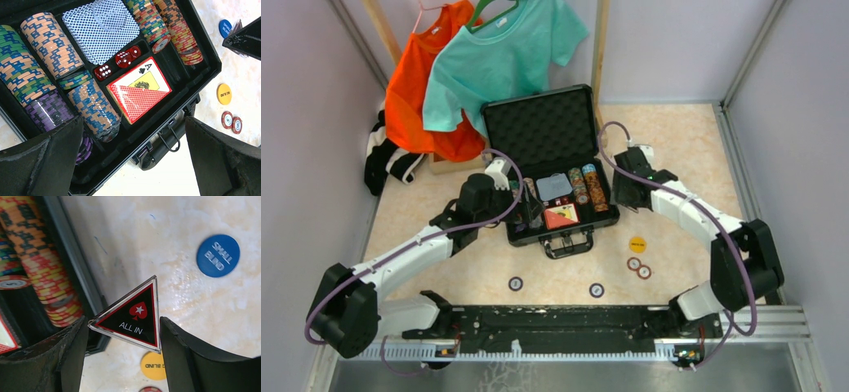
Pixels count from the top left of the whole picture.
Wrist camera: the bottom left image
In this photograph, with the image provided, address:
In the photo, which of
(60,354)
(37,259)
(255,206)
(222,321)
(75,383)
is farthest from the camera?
(222,321)

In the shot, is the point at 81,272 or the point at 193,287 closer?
the point at 81,272

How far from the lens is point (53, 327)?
207mm

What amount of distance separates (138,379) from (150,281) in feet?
0.573

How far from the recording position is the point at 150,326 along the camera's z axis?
0.143m

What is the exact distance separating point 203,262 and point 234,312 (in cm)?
7.8

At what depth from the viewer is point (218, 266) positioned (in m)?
0.205

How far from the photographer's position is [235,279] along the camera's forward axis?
21.1cm

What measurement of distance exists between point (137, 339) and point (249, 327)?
6.73 inches

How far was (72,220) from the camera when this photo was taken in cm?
19.7

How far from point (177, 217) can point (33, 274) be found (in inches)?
6.37

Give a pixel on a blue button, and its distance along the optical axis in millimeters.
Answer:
(218, 255), 202 millimeters

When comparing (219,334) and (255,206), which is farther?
(219,334)

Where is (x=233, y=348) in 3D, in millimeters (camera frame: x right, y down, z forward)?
(139, 73, 235)

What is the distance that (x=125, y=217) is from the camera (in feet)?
0.641

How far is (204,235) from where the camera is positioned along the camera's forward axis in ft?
0.652

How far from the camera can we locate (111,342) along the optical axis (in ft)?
0.774

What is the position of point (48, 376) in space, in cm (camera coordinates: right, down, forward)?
(-3.2, 3.2, 6.8)
